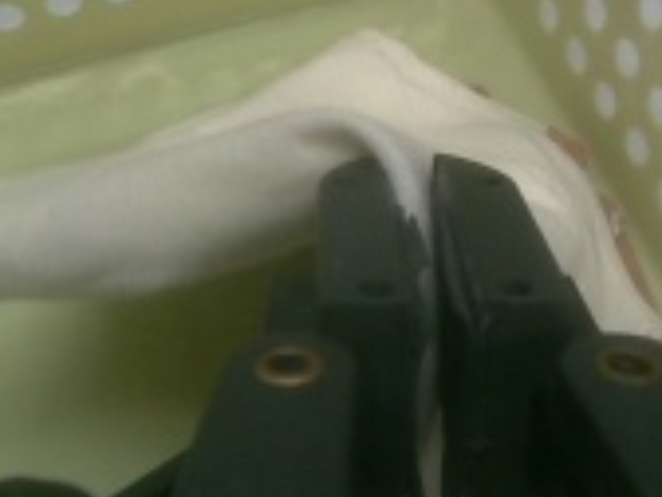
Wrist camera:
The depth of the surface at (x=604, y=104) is 20.7 centimeters.
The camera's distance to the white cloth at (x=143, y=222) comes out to 13.3 centimeters.
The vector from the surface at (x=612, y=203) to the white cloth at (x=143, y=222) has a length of 12.7 centimeters.
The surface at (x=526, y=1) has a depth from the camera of 22.7 centimeters.
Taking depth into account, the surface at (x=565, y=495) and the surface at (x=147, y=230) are 8.1 centimeters apart.
